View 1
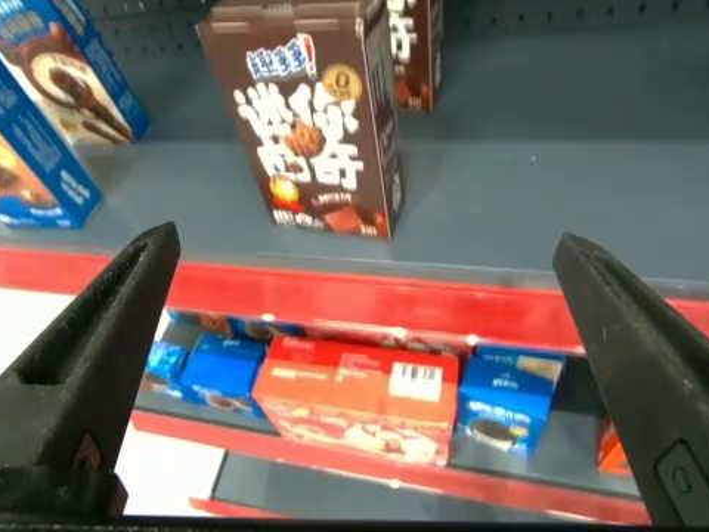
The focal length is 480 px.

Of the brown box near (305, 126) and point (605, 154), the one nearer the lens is the brown box near (305, 126).
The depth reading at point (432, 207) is 34.5 centimetres.
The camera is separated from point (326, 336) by 61.0 centimetres.
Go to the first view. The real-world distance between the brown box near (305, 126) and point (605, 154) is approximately 22.1 centimetres.
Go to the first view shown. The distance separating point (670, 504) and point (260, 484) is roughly 110.8 centimetres.
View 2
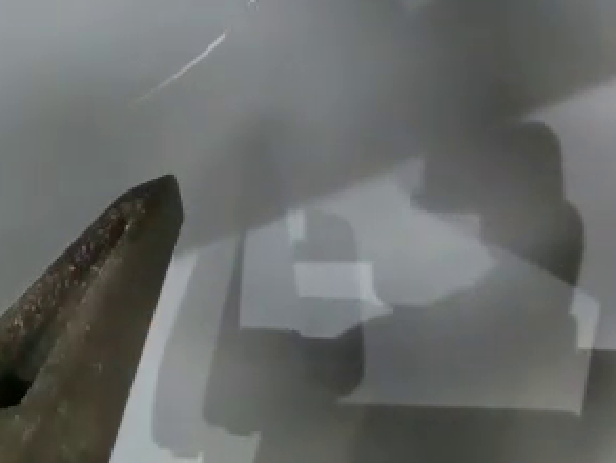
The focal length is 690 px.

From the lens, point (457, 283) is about 17.1 centimetres away.
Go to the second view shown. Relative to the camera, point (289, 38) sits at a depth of 20.7 centimetres.
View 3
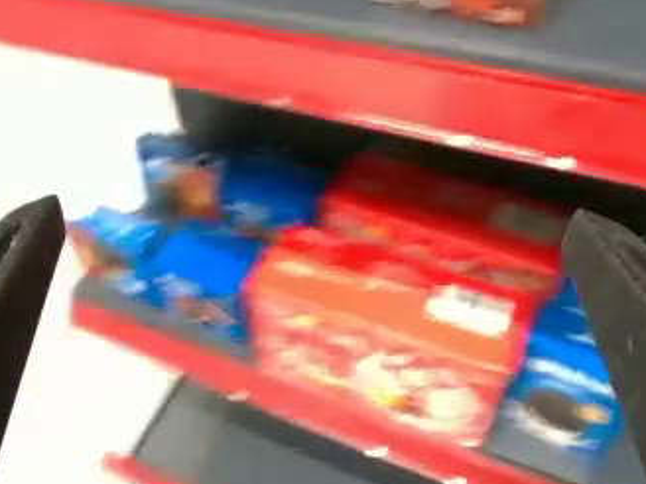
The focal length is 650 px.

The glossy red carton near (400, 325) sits 55.1 centimetres from the camera.
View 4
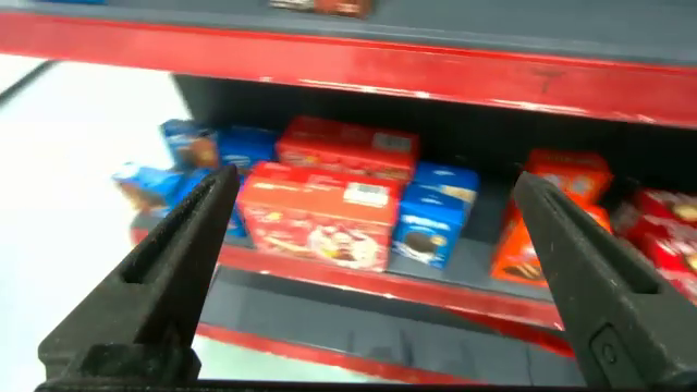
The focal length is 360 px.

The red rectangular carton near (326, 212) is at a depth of 52.0 centimetres.
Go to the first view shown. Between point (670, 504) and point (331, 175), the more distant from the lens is point (331, 175).
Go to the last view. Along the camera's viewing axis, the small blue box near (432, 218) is 54.1 centimetres out.
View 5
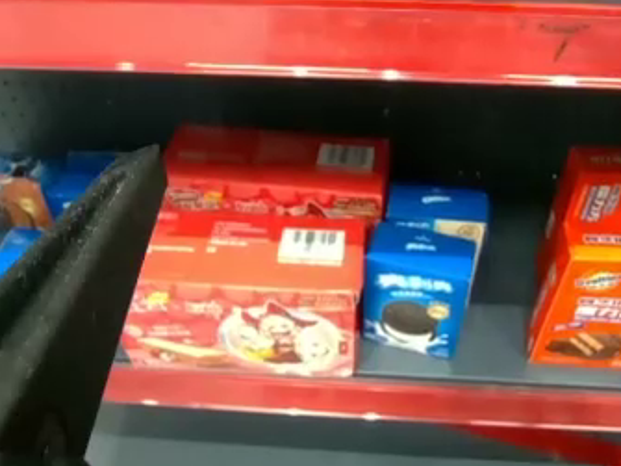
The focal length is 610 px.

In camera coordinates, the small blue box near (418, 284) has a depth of 56.6 centimetres.
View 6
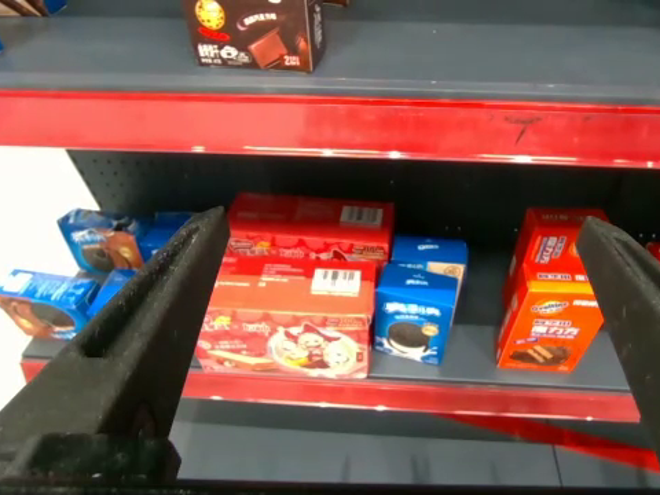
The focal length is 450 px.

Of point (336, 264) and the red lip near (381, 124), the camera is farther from point (336, 264).
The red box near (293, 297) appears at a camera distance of 53.5 centimetres.
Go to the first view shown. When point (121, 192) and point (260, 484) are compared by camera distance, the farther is point (260, 484).
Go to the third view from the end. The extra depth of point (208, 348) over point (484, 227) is 36.4 centimetres.
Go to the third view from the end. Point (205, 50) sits 31.8 centimetres from the camera.
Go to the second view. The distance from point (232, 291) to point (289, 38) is 7.8 centimetres.
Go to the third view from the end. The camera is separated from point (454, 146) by 72.4 centimetres.
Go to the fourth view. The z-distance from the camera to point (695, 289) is 49.4 centimetres.
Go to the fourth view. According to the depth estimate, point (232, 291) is 106.5 centimetres from the camera.
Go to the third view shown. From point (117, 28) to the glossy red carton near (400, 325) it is 32.2 centimetres.
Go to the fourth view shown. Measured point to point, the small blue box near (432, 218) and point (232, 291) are 74.8 centimetres apart.
